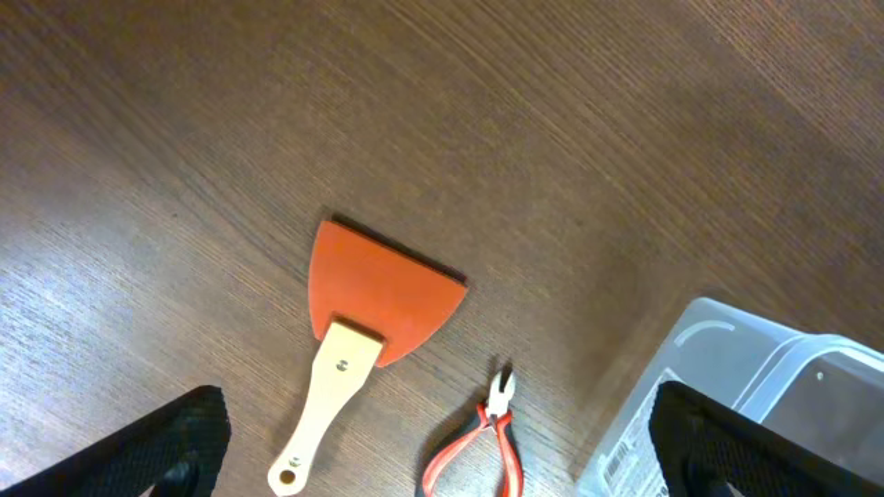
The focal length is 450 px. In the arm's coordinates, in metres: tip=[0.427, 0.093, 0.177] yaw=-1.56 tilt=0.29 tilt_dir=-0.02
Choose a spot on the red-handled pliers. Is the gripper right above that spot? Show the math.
Red-handled pliers: at (492, 416)
Where the gripper would land: (439, 253)
Gap right in the picture ~ 0.035 m
Gap up in the picture ~ -0.108 m
Picture right, in the arm's axes = (cos(yaw), sin(yaw)) = (cos(-1.56), sin(-1.56)) = (0.011, -1.000)
Picture up, in the arm's axes = (-sin(yaw), cos(yaw)) = (1.000, 0.011)
Move = gap right * picture right + gap up * picture up = 0.035 * (0.011, -1.000) + (-0.108) * (1.000, 0.011) = (-0.108, -0.036) m
New position = tip + move = (0.427, 0.093) + (-0.108, -0.036) = (0.319, 0.057) m
Length of the move = sqrt((-0.108)**2 + (-0.036)**2) = 0.114 m
Lined up (within 0.02 m)? 0.114 >= 0.02, so no
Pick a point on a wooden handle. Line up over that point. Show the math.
Wooden handle: at (348, 352)
Where the gripper would land: (439, 253)
Gap right in the picture ~ -0.056 m
Gap up in the picture ~ -0.059 m
Picture right, in the arm's axes = (cos(yaw), sin(yaw)) = (cos(-1.56), sin(-1.56)) = (0.011, -1.000)
Picture up, in the arm's axes = (-sin(yaw), cos(yaw)) = (1.000, 0.011)
Move = gap right * picture right + gap up * picture up = -0.056 * (0.011, -1.000) + (-0.059) * (1.000, 0.011) = (-0.060, 0.055) m
New position = tip + move = (0.427, 0.093) + (-0.060, 0.055) = (0.367, 0.148) m
Length of the move = sqrt((-0.060)**2 + 0.055**2) = 0.081 m
Lined up before the move (within 0.02 m)? 0.081 >= 0.02, so no
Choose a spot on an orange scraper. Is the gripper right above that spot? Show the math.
Orange scraper: at (384, 298)
Where the gripper would land: (439, 253)
Gap right in the picture ~ -0.034 m
Gap up in the picture ~ -0.027 m
Picture right, in the arm's axes = (cos(yaw), sin(yaw)) = (cos(-1.56), sin(-1.56)) = (0.011, -1.000)
Picture up, in the arm's axes = (-sin(yaw), cos(yaw)) = (1.000, 0.011)
Move = gap right * picture right + gap up * picture up = -0.034 * (0.011, -1.000) + (-0.027) * (1.000, 0.011) = (-0.027, 0.034) m
New position = tip + move = (0.427, 0.093) + (-0.027, 0.034) = (0.400, 0.127) m
Length of the move = sqrt((-0.027)**2 + 0.034**2) = 0.043 m
Lined up (within 0.02 m)? 0.043 >= 0.02, so no
